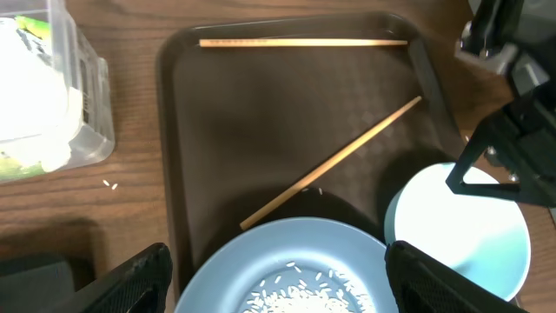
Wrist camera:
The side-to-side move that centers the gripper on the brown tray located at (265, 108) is 15 mm left.
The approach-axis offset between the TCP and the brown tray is 218 mm.
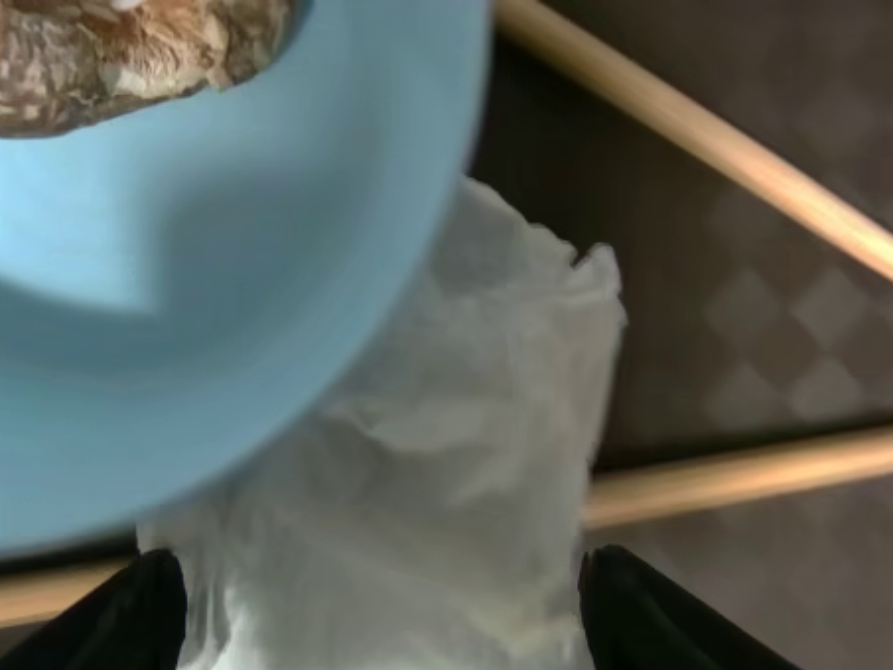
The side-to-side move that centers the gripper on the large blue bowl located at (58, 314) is 55 mm left.
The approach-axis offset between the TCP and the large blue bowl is 30 mm.
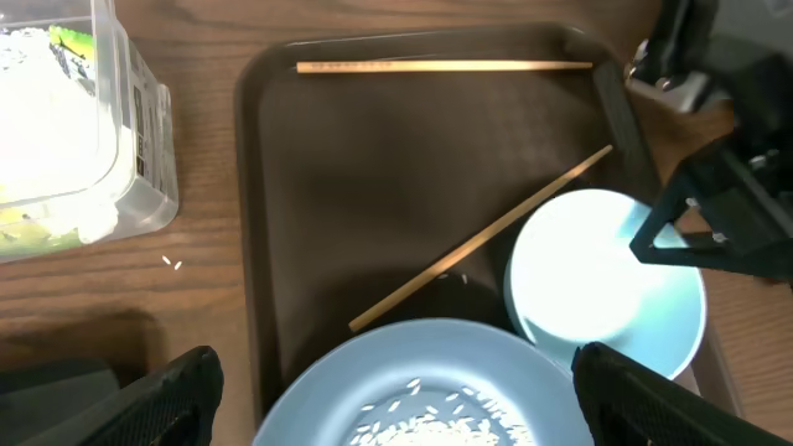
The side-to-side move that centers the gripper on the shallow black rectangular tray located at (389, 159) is 7 mm left.
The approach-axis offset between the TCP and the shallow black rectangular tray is 216 mm.
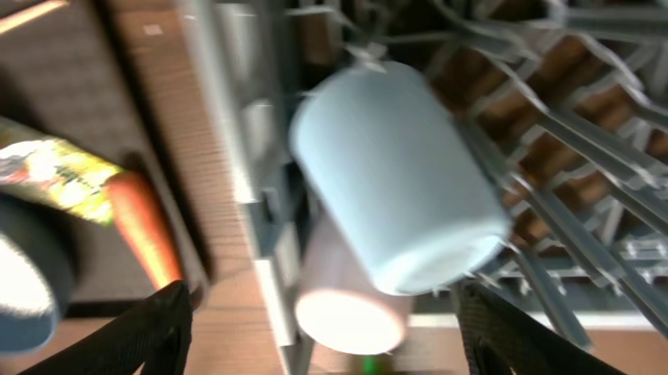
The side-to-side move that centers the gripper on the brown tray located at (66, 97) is 188 mm left.
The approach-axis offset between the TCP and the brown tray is 169 mm.
